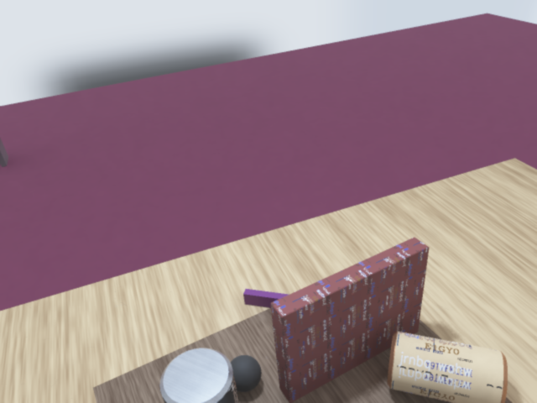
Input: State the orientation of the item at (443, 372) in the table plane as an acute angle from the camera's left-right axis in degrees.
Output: 19
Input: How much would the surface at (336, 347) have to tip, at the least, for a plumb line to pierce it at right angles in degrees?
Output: 90
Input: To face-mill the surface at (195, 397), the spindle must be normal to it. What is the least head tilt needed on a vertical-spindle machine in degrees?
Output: 0
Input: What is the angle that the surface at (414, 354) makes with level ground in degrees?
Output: 22
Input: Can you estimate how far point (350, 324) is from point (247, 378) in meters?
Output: 0.137
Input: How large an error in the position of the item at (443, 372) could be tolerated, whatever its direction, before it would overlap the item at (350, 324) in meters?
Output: 0.012
